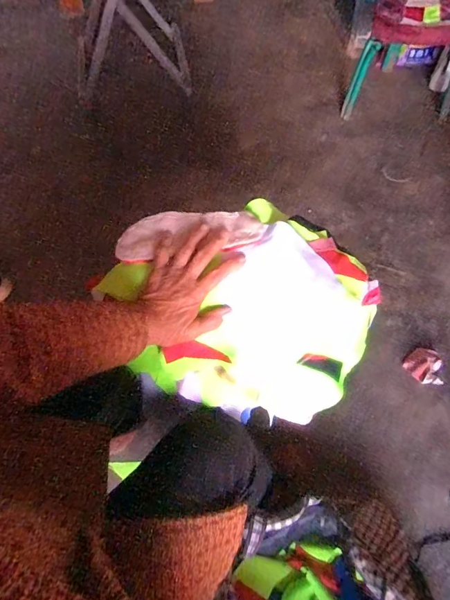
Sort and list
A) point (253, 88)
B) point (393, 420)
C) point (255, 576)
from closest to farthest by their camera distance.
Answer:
point (255, 576) < point (393, 420) < point (253, 88)

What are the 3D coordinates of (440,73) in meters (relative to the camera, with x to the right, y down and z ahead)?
(0.711, -0.746, 1.320)

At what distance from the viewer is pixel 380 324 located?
1027 millimetres

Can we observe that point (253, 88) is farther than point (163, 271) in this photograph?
Yes

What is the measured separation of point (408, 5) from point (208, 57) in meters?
0.81

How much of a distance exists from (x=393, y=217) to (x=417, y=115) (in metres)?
0.46

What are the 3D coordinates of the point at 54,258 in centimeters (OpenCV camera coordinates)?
(-61.0, -14.7, 143.1)

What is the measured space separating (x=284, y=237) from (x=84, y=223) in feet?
3.81

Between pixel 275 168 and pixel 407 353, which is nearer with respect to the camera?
pixel 407 353

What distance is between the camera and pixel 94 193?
1.47 metres

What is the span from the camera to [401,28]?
118.1 cm

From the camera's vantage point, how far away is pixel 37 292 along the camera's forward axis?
1.40 metres

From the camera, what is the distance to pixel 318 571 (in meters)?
0.72

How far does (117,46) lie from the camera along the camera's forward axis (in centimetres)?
132.4

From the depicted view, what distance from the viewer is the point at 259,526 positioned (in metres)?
0.64

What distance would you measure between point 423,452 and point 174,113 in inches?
51.77

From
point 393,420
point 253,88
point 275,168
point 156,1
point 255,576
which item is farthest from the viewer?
point 156,1

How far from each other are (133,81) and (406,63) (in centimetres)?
98.7

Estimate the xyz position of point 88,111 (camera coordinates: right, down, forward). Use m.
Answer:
(-0.482, -0.666, 1.419)

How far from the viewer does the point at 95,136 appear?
1443 millimetres

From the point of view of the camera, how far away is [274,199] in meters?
1.27

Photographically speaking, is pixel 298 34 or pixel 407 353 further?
pixel 298 34

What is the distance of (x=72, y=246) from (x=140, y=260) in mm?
1045
